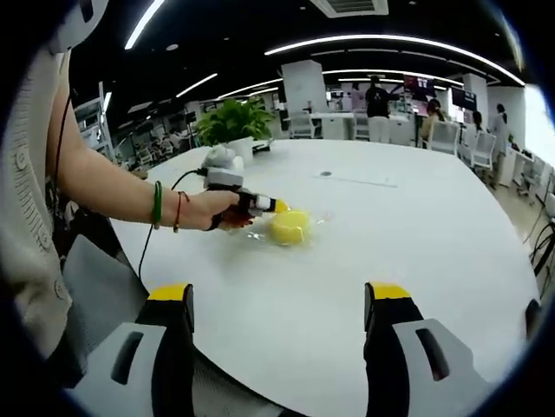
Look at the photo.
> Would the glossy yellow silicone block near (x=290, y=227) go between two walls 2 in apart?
No
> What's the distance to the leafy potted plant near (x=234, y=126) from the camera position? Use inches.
28.9 in
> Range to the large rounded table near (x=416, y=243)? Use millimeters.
273 mm
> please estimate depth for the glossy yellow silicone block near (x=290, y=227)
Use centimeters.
33.7 cm
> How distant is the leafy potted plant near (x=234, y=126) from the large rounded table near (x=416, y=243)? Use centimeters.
77.3 cm
